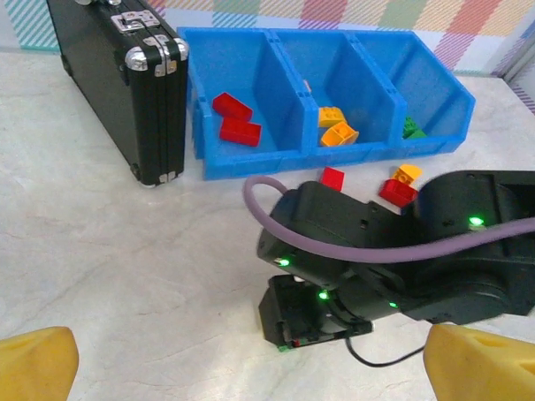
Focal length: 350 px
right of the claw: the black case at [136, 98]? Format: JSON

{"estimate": false}

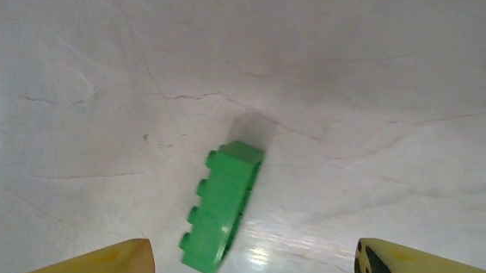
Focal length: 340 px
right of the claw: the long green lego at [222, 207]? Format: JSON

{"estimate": false}

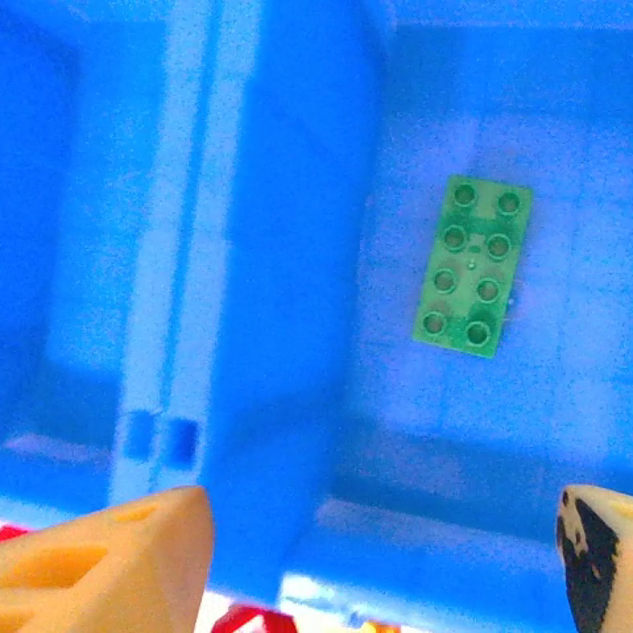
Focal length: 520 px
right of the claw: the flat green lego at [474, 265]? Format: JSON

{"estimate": true}

